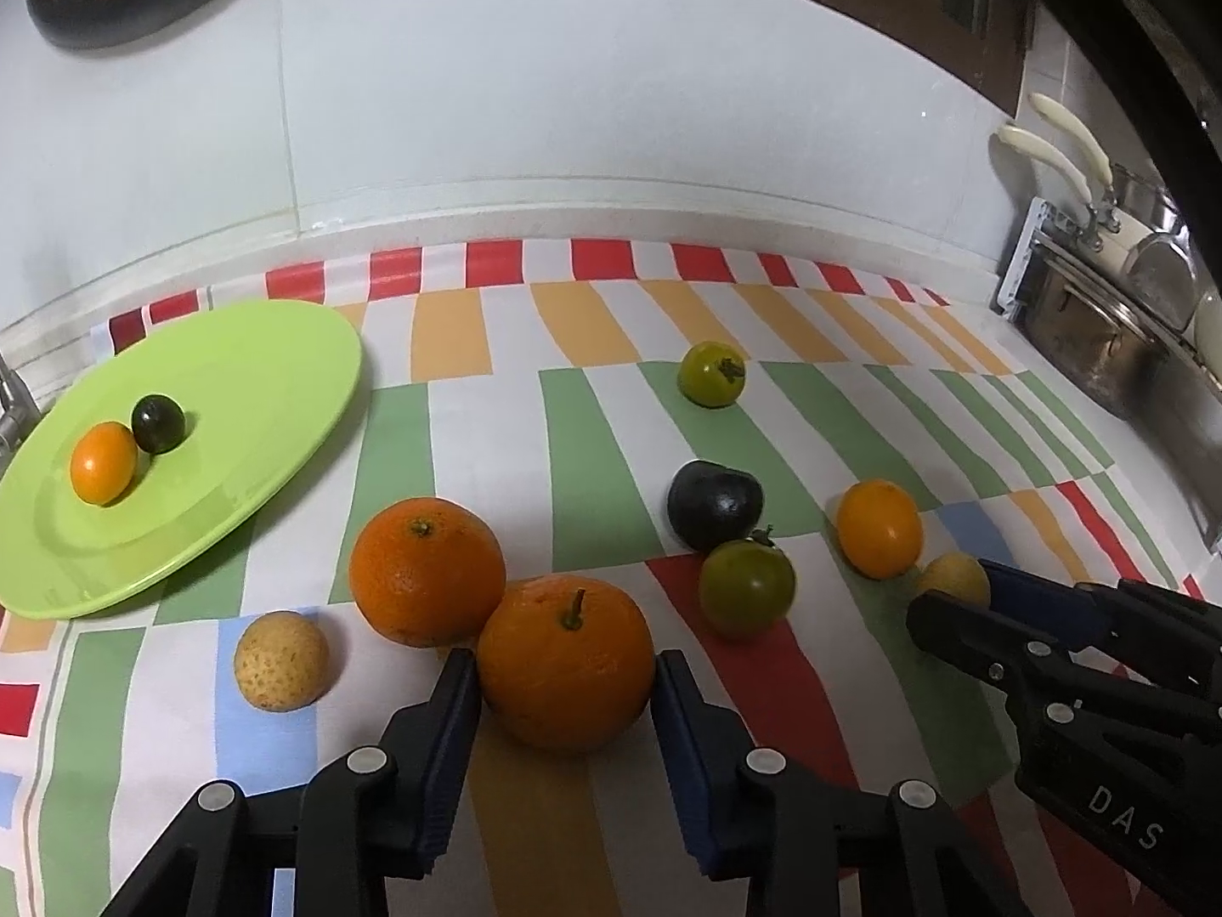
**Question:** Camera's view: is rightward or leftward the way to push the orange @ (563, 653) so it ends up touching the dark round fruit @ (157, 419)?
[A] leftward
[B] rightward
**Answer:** A

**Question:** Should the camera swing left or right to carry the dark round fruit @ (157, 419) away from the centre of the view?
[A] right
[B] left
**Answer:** A

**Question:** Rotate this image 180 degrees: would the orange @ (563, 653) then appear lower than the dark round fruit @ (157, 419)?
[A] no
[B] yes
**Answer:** A

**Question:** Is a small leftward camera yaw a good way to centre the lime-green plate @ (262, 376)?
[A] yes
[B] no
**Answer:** A

